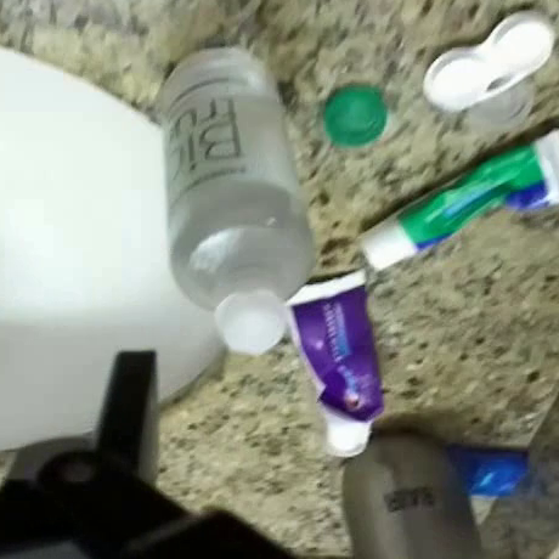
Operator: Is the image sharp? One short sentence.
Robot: No, the image is rather soft and blurry.
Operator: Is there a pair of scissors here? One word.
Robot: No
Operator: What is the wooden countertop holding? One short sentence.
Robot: The countertop is speckled stone rather than wood, and it holds toiletries such as tubes and a clear bottle.
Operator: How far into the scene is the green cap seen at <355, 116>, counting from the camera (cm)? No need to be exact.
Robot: 44
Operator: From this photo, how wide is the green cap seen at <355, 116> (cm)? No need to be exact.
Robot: 3
